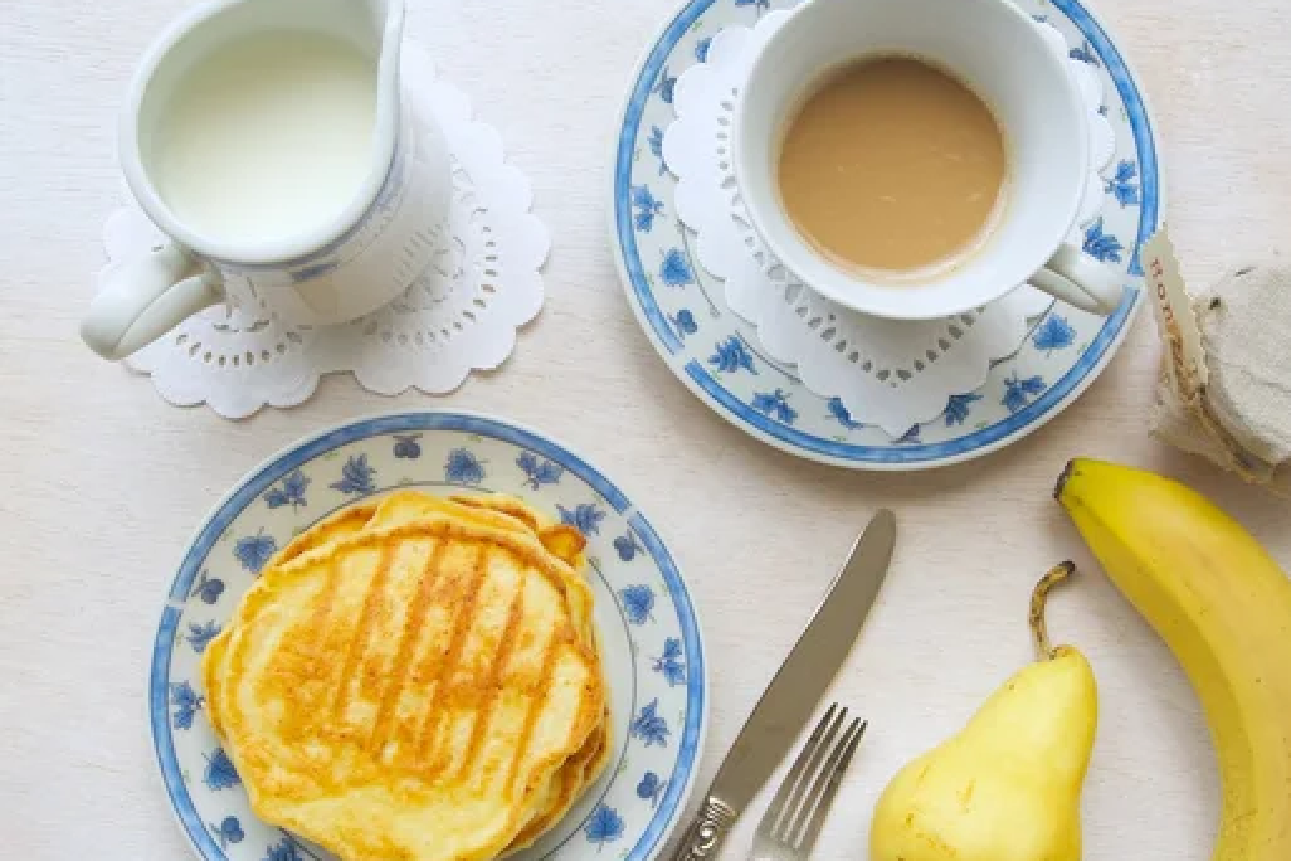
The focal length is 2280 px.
the white lace doily at [388, 336] physical width: 5.2 inches
Distance (the yellow banana at [1259, 781], the silver knife at [718, 811]): 6.6 inches
